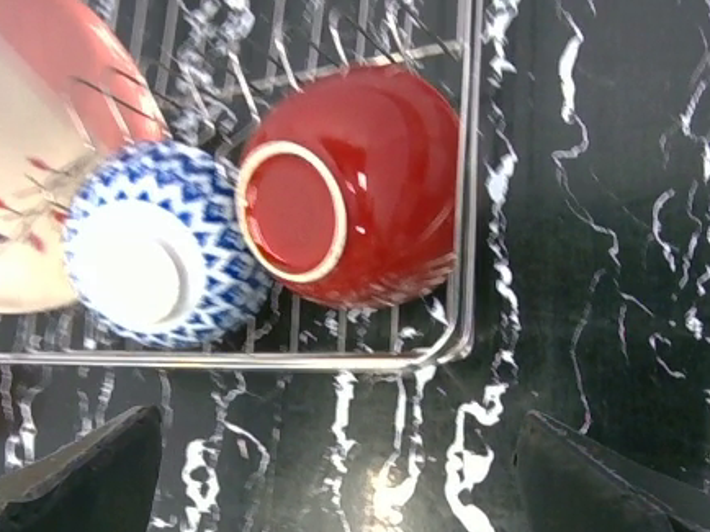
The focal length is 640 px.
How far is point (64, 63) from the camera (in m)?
0.392
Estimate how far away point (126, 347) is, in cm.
44.5
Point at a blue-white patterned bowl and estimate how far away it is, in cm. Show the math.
Location: (156, 254)
Opposite edges: (121, 153), (196, 345)
Size in the image = √((196 - 121)² + (345 - 153)²) = 206 px
True size ≈ 10.4 cm
Distance from the camera = focal length × true size / size in the image = 640 × 10.4 / 206 = 32.3 cm
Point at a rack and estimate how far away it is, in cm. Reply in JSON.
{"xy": [218, 43], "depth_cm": 45.9}
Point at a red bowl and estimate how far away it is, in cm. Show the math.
Location: (349, 177)
Opposite edges: (348, 71), (348, 306)
Size in the image = 306 - 71 = 235 px
True size ≈ 10.2 cm
Distance from the camera = focal length × true size / size in the image = 640 × 10.2 / 235 = 27.8 cm
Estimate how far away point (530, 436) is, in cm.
14.2
